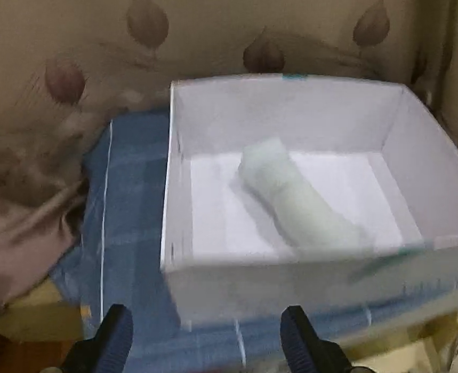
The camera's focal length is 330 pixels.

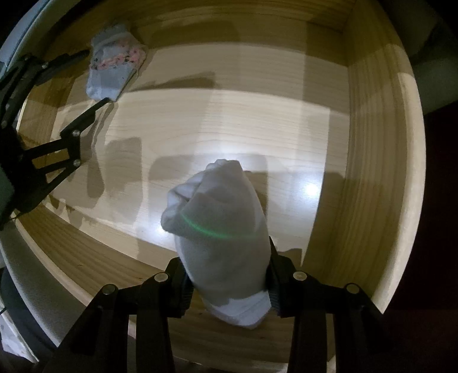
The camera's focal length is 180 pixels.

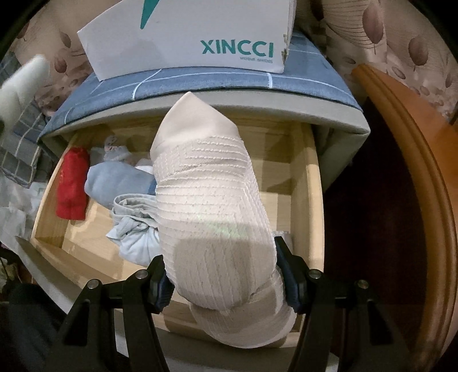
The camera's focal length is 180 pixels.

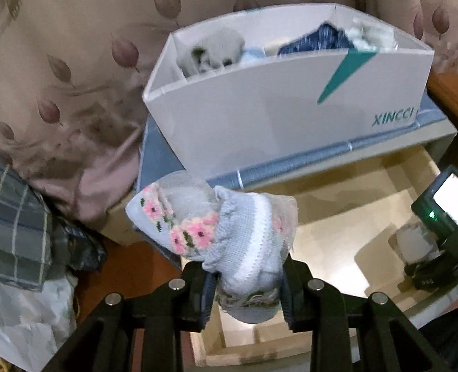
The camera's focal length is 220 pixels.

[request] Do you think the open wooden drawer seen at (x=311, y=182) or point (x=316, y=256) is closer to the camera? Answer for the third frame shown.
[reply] Point (x=316, y=256).
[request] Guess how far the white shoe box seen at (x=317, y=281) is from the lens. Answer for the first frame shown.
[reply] 22.8 centimetres or so.
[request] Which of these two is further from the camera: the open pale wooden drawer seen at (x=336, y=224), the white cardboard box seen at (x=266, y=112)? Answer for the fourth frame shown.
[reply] The open pale wooden drawer, it's more distant.
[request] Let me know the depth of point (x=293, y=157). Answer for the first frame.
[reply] Maybe 42.2 centimetres.
